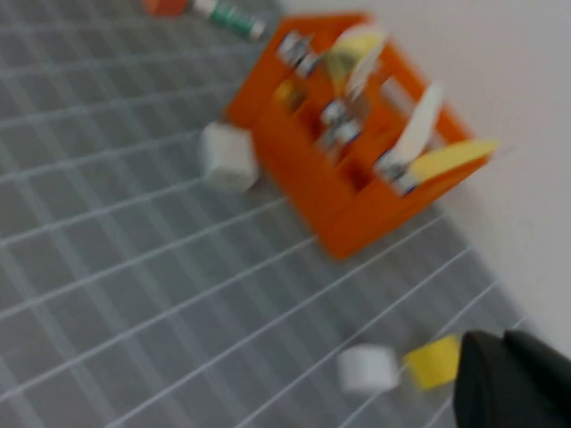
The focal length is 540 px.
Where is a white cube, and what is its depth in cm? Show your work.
Pixel: (228, 158)
Endpoints: (228, 125), (231, 190)
Size in the image = sqrt((231 - 228)^2 + (190 - 125)^2) = 65 px
Physical size ≈ 6.5 cm
Distance from the camera = focal length * physical size / size in the image = 540 * 6.5 / 65 = 54.0 cm
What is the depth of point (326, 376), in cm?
44.7
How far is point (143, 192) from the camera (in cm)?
45.5
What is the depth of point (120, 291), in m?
0.397
